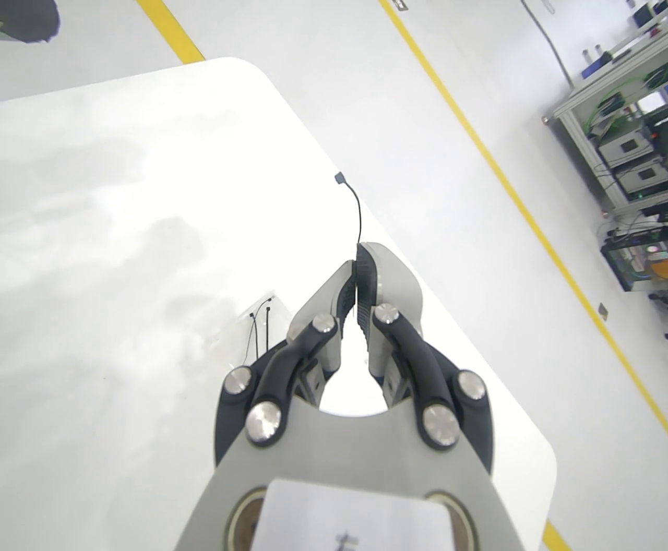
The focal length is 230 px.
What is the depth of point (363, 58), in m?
1.49
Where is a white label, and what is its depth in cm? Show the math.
Location: (302, 515)
Opposite edges: (260, 514), (448, 514)
Apparent size = 448 - 260 = 188 px
True size: about 3.5 cm
Distance = focal length * true size / apparent size = 230 * 3.5 / 188 = 4.3 cm
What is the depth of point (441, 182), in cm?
152.5
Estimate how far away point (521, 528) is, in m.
0.41
